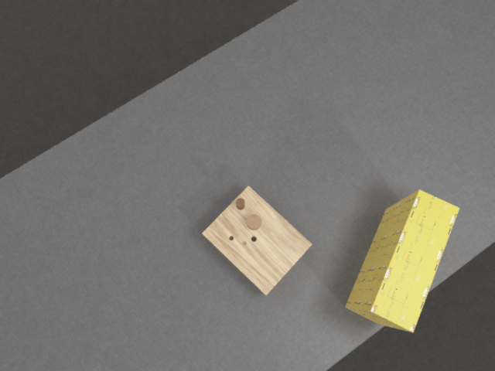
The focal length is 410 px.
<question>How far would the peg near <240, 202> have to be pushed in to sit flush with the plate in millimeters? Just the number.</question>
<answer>33</answer>
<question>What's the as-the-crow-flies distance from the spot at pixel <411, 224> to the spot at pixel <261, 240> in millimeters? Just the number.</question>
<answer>283</answer>
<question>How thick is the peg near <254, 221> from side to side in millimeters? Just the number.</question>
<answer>30</answer>
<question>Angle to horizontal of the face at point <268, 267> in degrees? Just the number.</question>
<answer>0</answer>
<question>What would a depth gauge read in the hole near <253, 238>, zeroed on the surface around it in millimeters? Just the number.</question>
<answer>22</answer>
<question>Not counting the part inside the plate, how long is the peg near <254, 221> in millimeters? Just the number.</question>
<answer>15</answer>
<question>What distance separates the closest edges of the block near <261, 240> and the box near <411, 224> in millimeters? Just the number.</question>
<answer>115</answer>
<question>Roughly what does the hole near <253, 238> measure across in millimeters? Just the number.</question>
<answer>11</answer>
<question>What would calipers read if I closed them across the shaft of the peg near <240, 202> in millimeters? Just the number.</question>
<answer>18</answer>
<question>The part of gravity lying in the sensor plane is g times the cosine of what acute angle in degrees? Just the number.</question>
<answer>76</answer>
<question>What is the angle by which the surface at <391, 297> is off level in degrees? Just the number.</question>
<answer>0</answer>
